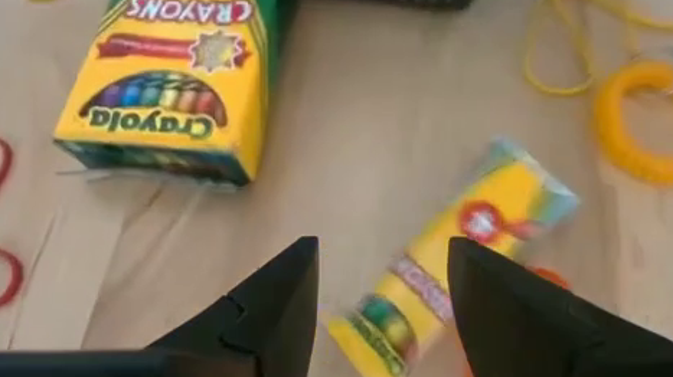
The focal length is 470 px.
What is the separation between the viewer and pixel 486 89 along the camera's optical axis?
0.200 m

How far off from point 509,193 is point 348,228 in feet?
0.197

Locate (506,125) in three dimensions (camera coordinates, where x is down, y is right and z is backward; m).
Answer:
(-0.026, 0.071, -0.193)

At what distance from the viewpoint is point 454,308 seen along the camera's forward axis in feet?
0.339

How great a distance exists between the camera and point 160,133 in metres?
0.174

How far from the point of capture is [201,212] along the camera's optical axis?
186mm

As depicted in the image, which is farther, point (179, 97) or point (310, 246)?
point (179, 97)

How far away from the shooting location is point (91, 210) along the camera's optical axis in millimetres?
189

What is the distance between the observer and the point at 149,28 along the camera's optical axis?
0.194 m

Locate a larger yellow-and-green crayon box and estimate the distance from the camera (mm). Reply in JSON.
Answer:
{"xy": [172, 68], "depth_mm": 186}

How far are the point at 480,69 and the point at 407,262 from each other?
0.103 metres

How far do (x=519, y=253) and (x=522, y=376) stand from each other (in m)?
0.103

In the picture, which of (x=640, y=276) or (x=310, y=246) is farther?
(x=640, y=276)

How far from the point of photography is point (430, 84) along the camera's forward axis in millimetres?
203

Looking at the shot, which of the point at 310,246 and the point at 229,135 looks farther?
the point at 229,135

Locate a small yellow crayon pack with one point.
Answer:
[441,291]

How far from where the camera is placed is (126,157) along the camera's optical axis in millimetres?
183

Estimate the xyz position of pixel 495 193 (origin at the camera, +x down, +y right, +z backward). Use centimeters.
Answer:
(0.2, 5.4, -15.8)

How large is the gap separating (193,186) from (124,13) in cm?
8.1
